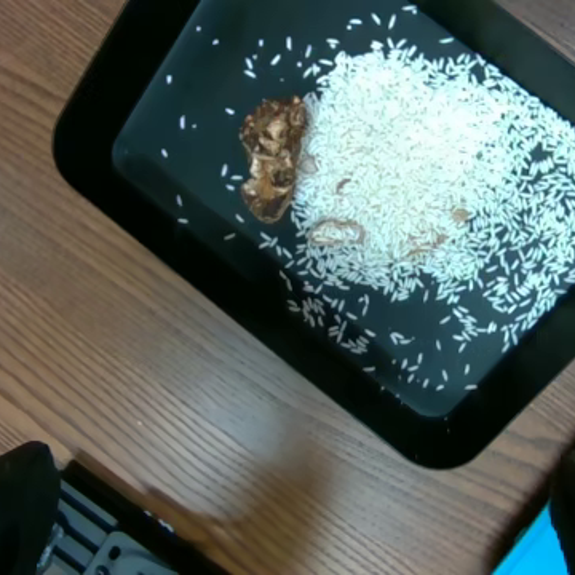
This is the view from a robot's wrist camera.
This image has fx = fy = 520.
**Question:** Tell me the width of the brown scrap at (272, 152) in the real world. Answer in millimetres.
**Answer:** approximately 26 mm

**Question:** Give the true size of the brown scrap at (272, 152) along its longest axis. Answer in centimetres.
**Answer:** approximately 6.0 cm

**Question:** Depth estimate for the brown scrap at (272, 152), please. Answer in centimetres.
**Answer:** approximately 25.7 cm

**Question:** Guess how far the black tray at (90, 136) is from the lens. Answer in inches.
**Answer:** approximately 11.0 in

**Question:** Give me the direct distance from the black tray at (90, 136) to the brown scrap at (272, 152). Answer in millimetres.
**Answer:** approximately 103 mm

